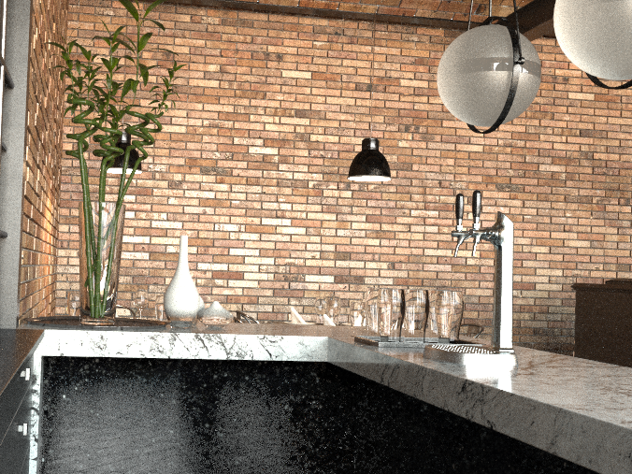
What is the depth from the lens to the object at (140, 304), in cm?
551.4
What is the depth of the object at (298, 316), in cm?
620.7
